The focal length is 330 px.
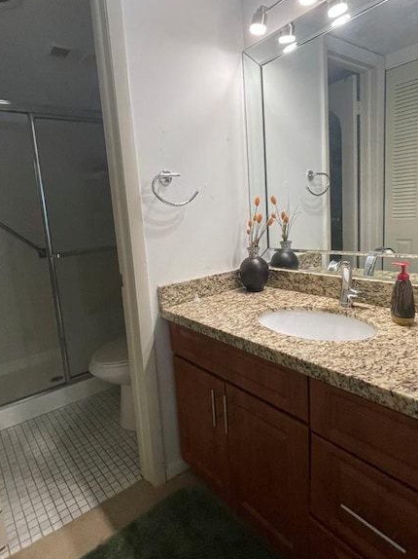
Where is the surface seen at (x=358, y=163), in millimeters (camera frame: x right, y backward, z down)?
(574, -1327, -458)

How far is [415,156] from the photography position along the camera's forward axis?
46.0 inches

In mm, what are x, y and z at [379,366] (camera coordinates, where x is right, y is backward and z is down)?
(394, -824, 201)

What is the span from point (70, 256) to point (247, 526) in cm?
193

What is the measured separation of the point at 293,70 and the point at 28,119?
5.41 ft

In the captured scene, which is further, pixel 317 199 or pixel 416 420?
pixel 317 199

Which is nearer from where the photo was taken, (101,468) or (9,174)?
(101,468)

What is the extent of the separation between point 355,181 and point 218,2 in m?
0.99

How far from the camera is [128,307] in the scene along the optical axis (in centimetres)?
135

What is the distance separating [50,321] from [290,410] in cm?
198

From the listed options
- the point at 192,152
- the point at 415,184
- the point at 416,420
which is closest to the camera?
the point at 416,420

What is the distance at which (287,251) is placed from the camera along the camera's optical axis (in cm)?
159

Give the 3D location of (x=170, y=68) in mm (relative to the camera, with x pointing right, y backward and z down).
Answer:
(-162, -1302, -862)

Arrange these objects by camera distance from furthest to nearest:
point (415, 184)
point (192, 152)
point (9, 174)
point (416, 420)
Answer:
point (9, 174) → point (192, 152) → point (415, 184) → point (416, 420)

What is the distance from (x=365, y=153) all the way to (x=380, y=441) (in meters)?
1.01

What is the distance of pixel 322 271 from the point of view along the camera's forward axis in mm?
1503

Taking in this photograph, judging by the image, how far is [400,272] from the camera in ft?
3.75

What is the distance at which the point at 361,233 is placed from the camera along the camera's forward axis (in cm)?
138

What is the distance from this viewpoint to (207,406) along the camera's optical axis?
50.9 inches

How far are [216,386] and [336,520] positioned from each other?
493mm

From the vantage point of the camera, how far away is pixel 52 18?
1.37 metres

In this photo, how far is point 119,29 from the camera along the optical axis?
3.72 ft

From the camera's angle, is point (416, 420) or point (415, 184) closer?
point (416, 420)
